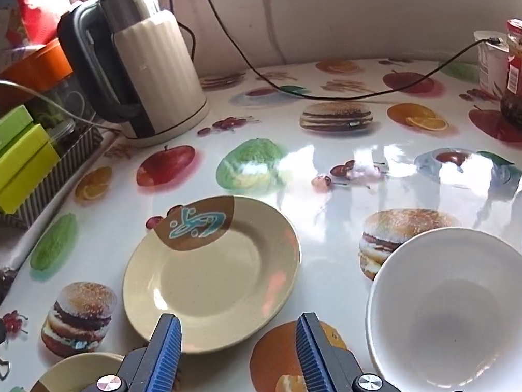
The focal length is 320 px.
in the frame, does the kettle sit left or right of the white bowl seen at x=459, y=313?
Left.
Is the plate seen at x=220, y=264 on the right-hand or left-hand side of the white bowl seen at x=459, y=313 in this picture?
Left.
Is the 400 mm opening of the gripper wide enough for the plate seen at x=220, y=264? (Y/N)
Y.
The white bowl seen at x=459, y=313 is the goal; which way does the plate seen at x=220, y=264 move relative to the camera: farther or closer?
Closer.
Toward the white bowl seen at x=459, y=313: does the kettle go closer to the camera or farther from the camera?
Closer.
